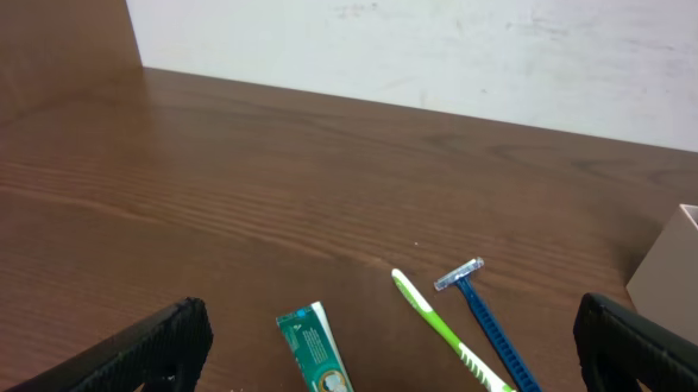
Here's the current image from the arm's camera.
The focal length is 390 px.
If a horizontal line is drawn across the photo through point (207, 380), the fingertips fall above it.
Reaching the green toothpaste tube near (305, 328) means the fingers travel 5.3 cm to the left, 13.5 cm down and 12.0 cm forward.
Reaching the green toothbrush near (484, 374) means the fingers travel 6.5 cm to the right, 14.8 cm down and 9.4 cm forward.
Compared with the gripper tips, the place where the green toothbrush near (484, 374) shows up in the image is lower.
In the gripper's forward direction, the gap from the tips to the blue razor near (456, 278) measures 17.8 cm.
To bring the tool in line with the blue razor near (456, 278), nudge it right.
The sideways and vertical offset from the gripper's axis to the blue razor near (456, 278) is 6.0 cm to the right and 14.1 cm down.
